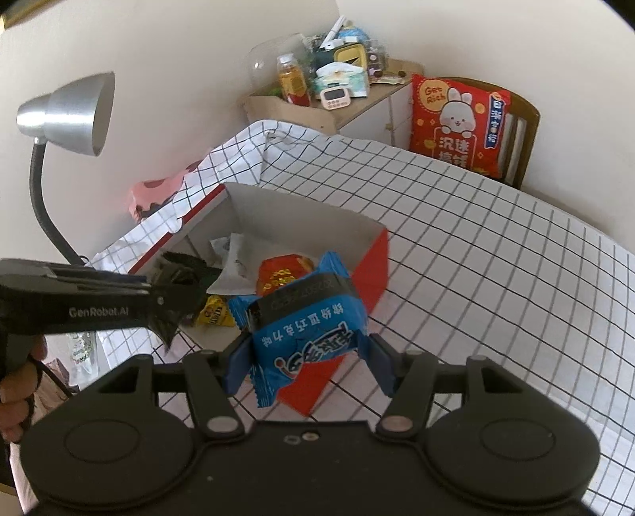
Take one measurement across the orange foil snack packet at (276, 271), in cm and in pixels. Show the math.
Physical span ≈ 6.9 cm
Edge pixels: (257, 281), (306, 257)
Apparent span = √((306 - 257)² + (281 - 257)²) = 55 px
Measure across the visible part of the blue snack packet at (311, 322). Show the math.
Physical span ≈ 5.4 cm
Edge pixels: (254, 350), (360, 299)
Apparent span = √((360 - 254)² + (350 - 299)²) = 118 px
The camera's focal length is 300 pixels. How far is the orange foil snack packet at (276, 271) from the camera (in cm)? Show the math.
Distance = focal length · physical span / apparent span = 300 · 6.9 / 55 = 37.6 cm
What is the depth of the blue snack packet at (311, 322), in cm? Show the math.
Distance = focal length · physical span / apparent span = 300 · 5.4 / 118 = 13.7 cm
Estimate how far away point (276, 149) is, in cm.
63.4
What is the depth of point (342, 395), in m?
0.309
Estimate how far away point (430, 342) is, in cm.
32.4
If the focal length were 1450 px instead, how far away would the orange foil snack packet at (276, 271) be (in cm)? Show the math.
Distance = focal length · physical span / apparent span = 1450 · 6.9 / 55 = 181.9 cm
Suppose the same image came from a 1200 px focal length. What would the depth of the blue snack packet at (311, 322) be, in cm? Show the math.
Distance = focal length · physical span / apparent span = 1200 · 5.4 / 118 = 54.9 cm
